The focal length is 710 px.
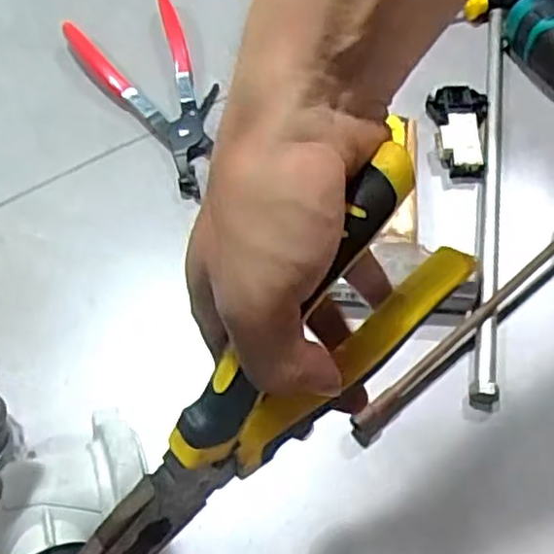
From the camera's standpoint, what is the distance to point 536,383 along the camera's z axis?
47.7 cm

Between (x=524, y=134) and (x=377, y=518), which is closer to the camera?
(x=377, y=518)

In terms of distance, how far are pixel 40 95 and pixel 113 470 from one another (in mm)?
418

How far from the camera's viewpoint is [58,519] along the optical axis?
29.9 centimetres

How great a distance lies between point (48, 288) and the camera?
529 mm

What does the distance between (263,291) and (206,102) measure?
0.425 metres

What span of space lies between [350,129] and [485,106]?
40.6cm

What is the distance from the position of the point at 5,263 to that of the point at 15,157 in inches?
4.31

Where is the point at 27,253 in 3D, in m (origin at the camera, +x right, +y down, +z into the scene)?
(-0.188, -0.018, 0.541)

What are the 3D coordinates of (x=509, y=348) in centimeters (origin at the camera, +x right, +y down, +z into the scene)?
(16.0, 4.9, 48.4)

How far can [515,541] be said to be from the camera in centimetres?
43.0

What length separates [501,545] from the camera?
16.92 inches

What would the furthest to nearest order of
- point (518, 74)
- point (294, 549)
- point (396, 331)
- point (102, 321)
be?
point (518, 74) > point (102, 321) > point (294, 549) > point (396, 331)

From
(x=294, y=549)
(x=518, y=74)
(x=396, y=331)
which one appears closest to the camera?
(x=396, y=331)

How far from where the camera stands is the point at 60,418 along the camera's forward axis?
0.482 meters

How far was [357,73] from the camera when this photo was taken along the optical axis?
0.705 ft

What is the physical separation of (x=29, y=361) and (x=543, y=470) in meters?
0.353

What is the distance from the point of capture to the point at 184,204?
55.2cm

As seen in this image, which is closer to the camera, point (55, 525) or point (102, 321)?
point (55, 525)

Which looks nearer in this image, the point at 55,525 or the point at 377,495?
the point at 55,525

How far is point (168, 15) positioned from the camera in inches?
25.21

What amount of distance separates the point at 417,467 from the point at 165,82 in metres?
0.370

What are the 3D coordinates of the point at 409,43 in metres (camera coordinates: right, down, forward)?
(0.042, -0.074, 0.222)
